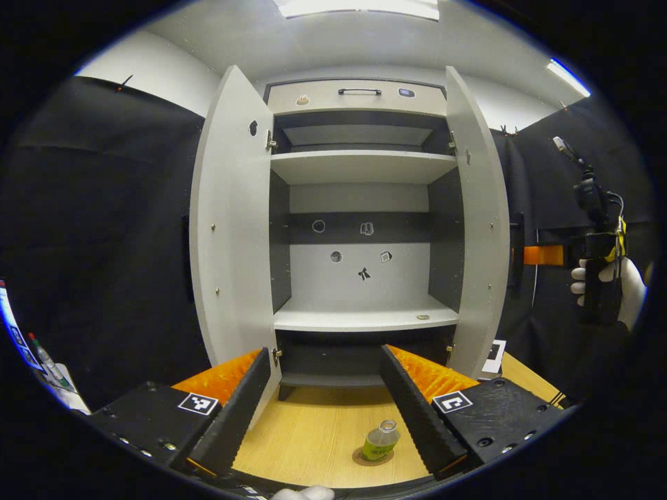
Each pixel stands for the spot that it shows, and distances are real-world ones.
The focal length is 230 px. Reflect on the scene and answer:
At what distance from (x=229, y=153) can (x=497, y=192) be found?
459 mm

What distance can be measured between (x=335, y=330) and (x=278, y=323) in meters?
0.137

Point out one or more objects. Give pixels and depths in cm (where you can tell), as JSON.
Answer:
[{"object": "wooden table", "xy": [312, 431]}, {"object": "round coaster", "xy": [359, 458]}, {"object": "cabinet", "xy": [360, 379], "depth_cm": 51.5}]

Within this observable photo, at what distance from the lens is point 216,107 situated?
220mm

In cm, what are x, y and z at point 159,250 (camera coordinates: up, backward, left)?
(0.3, -71.1, 70.4)

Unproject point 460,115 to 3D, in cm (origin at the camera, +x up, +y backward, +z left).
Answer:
(35.0, -35.8, -29.2)

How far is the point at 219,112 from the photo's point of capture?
0.233m

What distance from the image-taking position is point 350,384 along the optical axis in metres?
0.494

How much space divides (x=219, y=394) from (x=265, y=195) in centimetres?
44.6

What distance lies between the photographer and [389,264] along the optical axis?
737mm

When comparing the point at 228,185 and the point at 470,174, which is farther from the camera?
the point at 470,174

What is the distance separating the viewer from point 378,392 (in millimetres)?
595

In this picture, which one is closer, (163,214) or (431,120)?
(431,120)

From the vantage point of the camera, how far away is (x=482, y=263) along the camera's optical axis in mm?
385

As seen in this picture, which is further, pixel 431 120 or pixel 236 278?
pixel 431 120

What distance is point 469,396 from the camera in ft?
0.208

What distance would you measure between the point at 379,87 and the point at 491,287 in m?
0.592

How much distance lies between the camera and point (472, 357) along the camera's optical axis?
363 mm
